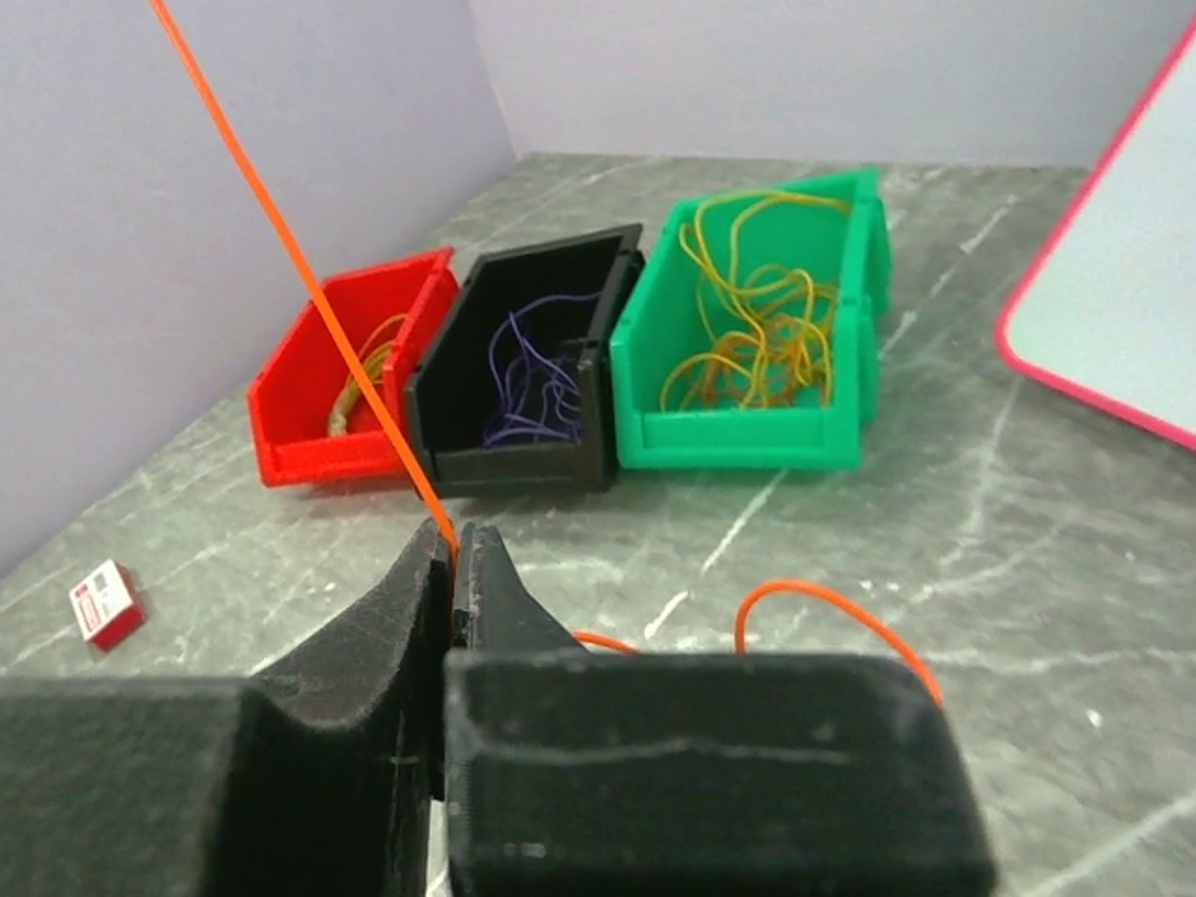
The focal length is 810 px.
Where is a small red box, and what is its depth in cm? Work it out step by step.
Pixel: (109, 608)
Endpoints: (80, 628), (131, 587)
Apparent span = sqrt((131 - 80)^2 + (628 - 587)^2) = 65 px
Real span: about 4.2 cm
Depth = focal length * real span / apparent span = 810 * 4.2 / 65 = 52.3 cm
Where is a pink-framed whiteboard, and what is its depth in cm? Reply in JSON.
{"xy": [1137, 313], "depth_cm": 35.0}
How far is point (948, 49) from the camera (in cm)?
52.1
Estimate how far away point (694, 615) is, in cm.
38.1
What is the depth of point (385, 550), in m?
0.50
